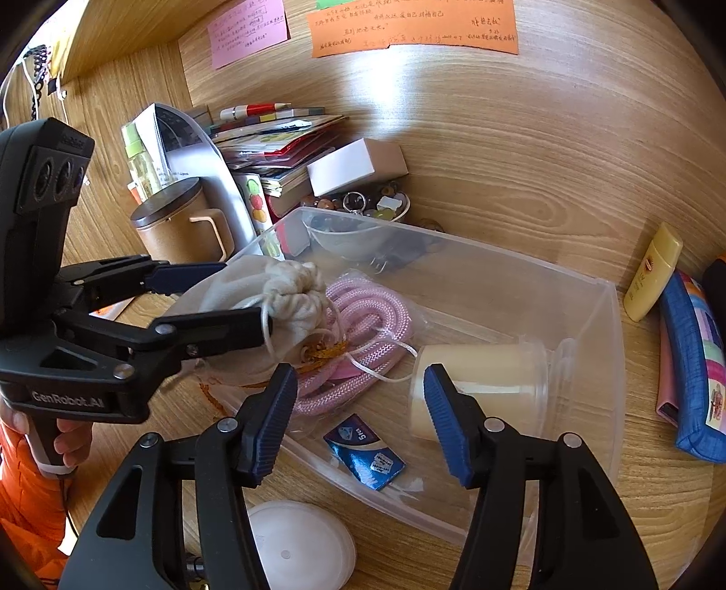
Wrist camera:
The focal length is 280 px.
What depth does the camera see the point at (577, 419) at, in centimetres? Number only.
14.2
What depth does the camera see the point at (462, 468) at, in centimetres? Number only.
6.6
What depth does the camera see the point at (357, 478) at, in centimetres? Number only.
13.8
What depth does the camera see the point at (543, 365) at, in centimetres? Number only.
10.6
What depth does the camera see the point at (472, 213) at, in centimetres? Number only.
27.0
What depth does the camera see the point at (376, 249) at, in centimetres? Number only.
22.7
